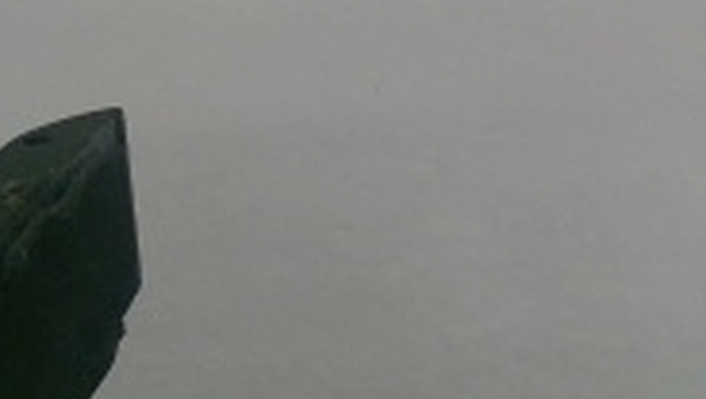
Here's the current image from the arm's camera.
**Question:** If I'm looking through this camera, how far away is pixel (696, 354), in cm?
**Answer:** Roughly 15.3 cm.

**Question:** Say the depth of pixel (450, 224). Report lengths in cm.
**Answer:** Roughly 16.6 cm.

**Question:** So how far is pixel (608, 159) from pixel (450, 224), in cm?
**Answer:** Roughly 4.1 cm.

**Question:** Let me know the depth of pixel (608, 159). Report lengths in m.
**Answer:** Roughly 0.180 m.

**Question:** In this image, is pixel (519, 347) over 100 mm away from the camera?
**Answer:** Yes.

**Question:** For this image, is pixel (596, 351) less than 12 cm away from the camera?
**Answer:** No.

